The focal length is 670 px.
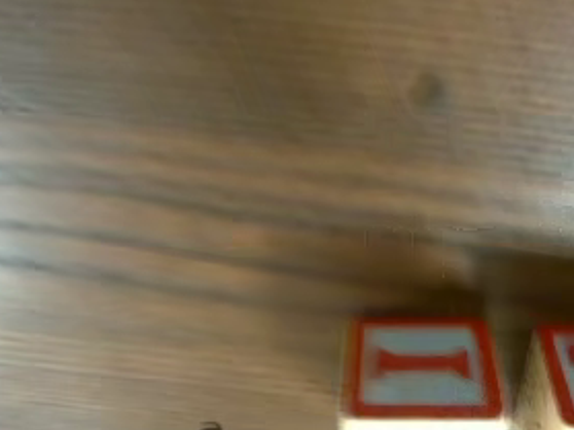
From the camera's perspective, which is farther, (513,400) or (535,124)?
(513,400)

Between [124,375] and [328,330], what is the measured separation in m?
0.05

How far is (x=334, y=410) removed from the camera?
159 millimetres

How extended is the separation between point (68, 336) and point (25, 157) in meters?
0.04

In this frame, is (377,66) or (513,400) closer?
(377,66)

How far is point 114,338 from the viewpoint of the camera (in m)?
0.16

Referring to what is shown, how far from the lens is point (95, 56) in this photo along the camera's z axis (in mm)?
125

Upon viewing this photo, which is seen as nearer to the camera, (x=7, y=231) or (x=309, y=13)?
(x=309, y=13)

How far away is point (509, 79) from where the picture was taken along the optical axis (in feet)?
0.38

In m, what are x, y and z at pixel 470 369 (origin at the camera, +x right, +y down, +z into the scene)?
(0.036, 0.030, 0.126)

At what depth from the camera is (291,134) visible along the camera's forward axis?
0.13 m

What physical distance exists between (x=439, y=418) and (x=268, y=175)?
0.06 metres

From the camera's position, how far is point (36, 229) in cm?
14.5

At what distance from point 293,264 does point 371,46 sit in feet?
0.16

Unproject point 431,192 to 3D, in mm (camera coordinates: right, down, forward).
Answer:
(28, -4, 128)

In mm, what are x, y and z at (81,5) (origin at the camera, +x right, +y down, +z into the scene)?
(-35, -37, 121)

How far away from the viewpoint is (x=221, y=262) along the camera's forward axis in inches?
5.61

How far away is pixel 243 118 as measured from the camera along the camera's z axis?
126 millimetres

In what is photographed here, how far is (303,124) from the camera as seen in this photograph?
12.5cm

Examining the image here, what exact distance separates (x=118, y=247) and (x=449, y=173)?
0.07 m
